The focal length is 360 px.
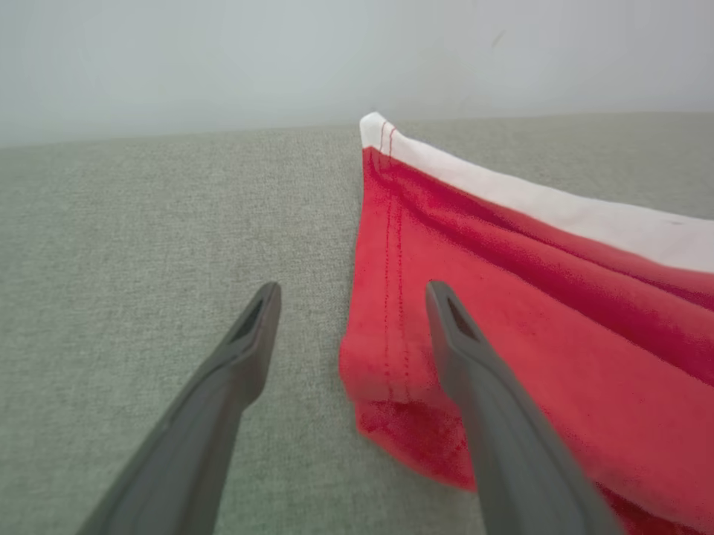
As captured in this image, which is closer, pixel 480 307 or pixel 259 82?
pixel 480 307

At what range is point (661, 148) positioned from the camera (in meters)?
0.251

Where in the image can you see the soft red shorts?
[541,335]

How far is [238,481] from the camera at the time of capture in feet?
0.335

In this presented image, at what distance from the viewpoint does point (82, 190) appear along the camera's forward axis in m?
0.183

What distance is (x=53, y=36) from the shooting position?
28.0 centimetres

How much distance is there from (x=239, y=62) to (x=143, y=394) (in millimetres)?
314

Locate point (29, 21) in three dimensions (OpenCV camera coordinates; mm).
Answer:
(-257, -194, 269)

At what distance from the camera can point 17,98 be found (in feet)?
1.004

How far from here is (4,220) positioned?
0.166 meters

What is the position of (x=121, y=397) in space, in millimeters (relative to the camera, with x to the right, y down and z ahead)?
(-78, 43, 115)

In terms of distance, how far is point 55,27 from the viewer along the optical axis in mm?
277

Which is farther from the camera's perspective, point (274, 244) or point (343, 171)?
point (343, 171)

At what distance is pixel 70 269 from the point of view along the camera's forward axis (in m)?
0.148

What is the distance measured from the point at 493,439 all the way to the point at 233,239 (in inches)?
5.30

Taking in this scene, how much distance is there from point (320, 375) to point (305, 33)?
1.044 feet

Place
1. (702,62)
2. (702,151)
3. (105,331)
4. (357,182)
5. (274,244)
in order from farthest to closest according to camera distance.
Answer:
(702,62) > (702,151) > (357,182) > (274,244) > (105,331)

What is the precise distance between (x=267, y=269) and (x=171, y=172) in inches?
3.69
